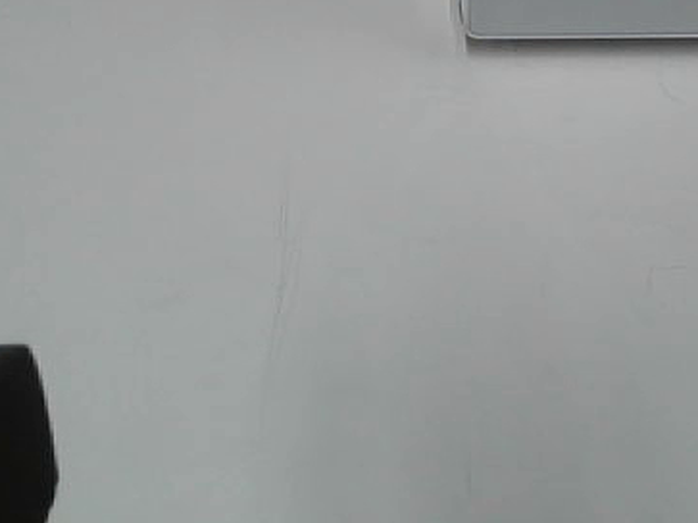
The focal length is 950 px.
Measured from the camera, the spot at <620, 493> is 14.4 inches away.
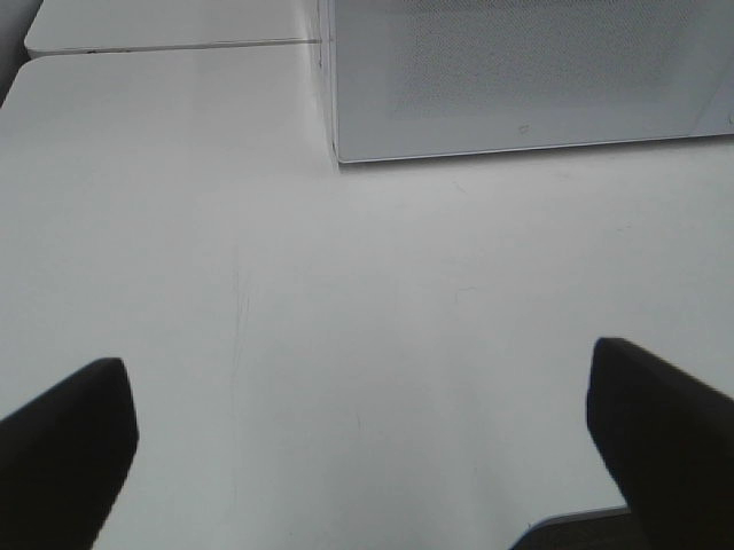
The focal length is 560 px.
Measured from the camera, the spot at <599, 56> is 18.1 inches away.
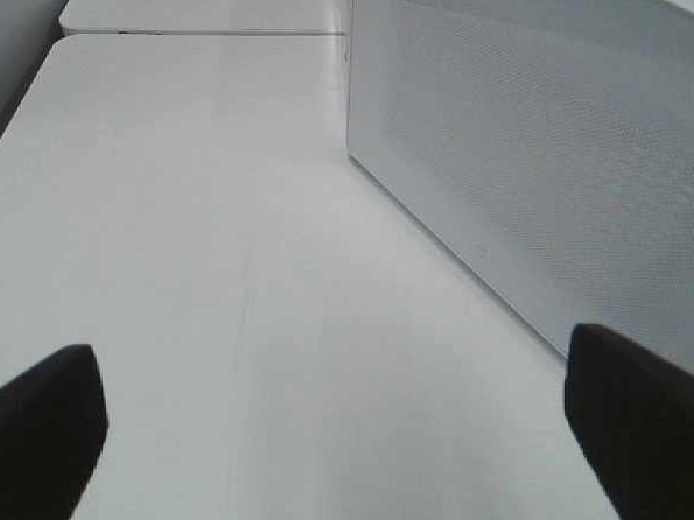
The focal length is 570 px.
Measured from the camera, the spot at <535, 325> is 16.3 inches away.
